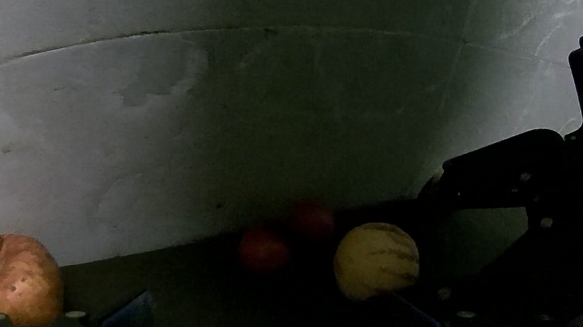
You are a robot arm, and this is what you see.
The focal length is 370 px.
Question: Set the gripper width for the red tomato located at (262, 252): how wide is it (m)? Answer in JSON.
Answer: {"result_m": 0.030}

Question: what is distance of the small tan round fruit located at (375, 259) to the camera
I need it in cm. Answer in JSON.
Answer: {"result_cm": 18.7}

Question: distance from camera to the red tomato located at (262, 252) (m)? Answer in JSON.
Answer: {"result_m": 0.209}

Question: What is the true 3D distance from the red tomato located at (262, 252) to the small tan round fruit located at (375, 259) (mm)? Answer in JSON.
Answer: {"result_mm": 64}

